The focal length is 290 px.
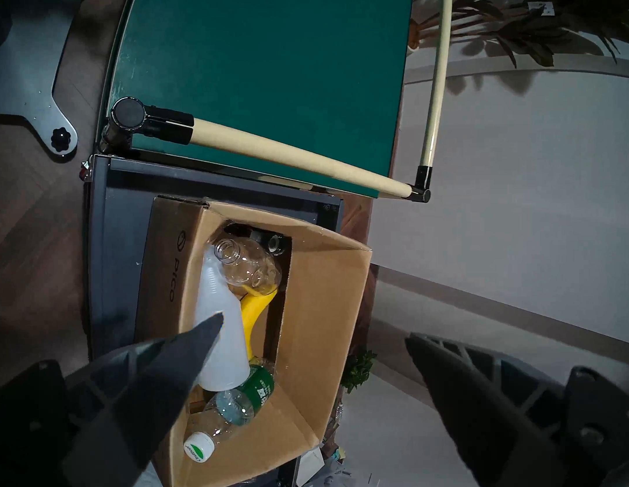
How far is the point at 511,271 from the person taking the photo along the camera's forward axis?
1415mm

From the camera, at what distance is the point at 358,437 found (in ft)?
7.282

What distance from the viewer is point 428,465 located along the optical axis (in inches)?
68.85

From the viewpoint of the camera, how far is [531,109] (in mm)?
1447

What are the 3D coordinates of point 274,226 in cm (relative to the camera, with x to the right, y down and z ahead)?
(-4.1, -1.8, 29.2)

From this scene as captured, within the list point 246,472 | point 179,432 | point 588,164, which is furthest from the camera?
point 588,164

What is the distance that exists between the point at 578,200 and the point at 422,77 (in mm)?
1250

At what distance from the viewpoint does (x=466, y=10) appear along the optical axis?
133.0cm

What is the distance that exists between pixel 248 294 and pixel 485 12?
1.797 meters

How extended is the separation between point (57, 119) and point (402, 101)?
2.019 metres

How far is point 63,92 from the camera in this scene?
76.9cm

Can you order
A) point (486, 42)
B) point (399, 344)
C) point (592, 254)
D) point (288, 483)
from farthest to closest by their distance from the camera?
point (399, 344)
point (486, 42)
point (592, 254)
point (288, 483)

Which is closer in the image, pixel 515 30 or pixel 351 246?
pixel 351 246

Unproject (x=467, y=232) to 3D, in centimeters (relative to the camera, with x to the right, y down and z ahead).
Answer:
(88.5, -6.5, 158.0)

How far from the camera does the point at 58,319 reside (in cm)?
89.1

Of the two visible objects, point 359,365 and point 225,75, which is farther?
point 359,365

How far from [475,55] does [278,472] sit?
210.9cm

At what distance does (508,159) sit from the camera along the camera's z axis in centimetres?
157.3

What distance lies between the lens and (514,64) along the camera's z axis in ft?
4.224

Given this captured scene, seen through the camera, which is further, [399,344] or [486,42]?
[399,344]

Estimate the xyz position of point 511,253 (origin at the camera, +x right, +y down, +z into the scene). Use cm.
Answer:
(104.8, 5.0, 141.0)

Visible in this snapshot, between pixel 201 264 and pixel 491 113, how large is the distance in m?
2.008

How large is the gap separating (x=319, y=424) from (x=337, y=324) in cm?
15.9
